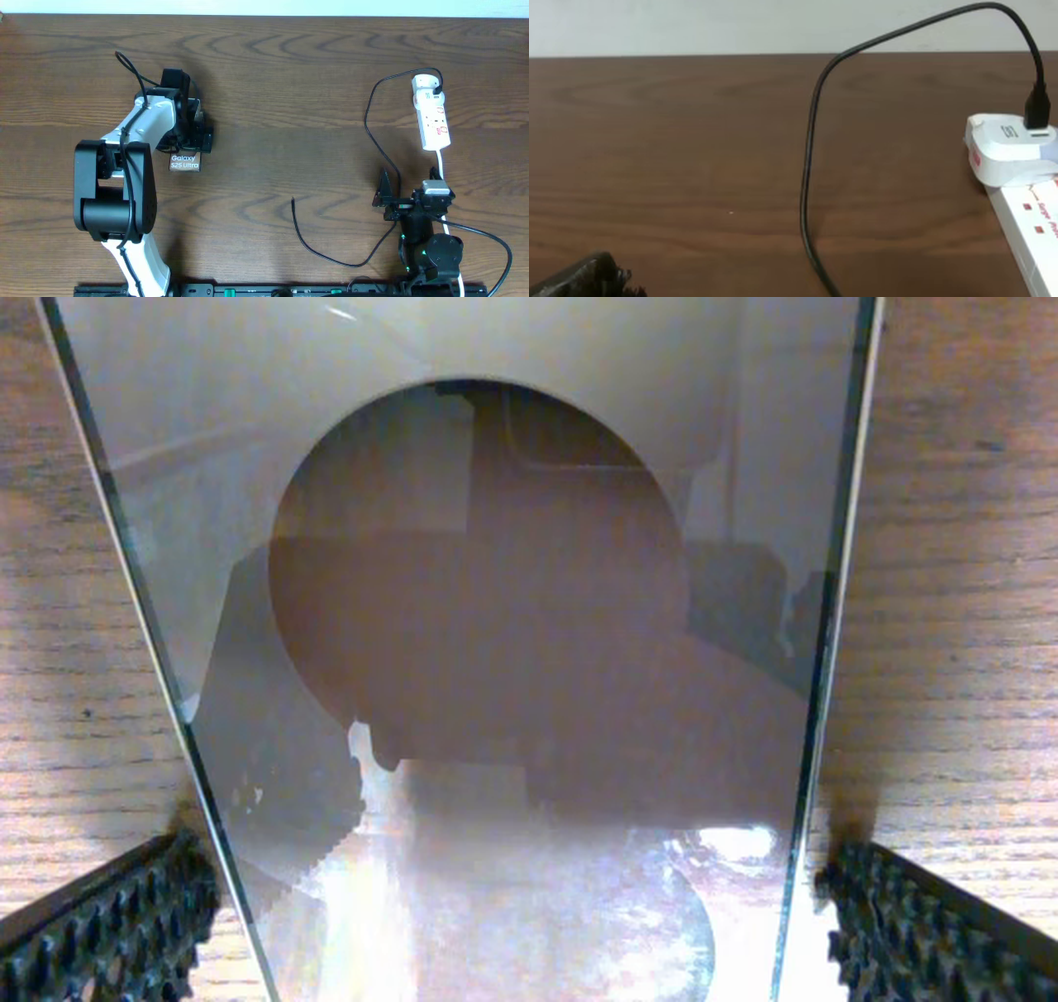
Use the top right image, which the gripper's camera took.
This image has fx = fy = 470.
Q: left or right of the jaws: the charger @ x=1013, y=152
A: Right.
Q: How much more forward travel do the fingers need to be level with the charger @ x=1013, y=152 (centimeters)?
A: 22.7 cm.
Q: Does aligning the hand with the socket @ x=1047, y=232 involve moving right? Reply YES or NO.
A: YES.
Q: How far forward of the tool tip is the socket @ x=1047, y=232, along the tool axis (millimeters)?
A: 172 mm.
